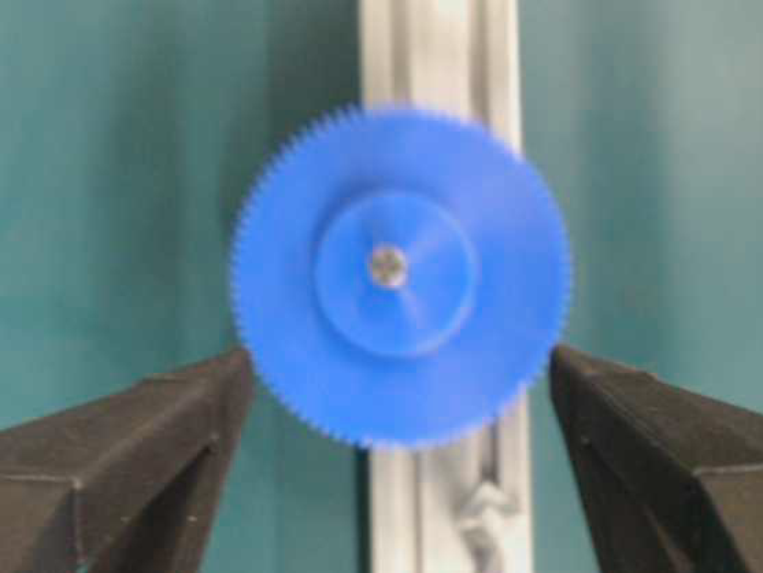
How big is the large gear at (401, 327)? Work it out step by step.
Actual size ≈ 12.4 cm
Endpoints: (401, 108), (401, 446)
Size in pixels = 446 - 108 = 338 px
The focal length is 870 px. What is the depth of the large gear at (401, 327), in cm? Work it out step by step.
Distance = focal length × actual size / size in pixels = 870 × 12.4 / 338 = 31.9 cm
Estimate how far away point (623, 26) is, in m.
0.376
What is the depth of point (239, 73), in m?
0.392
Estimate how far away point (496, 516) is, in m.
0.332
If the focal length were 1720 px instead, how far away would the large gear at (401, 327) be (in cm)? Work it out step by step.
Distance = focal length × actual size / size in pixels = 1720 × 12.4 / 338 = 63.1 cm
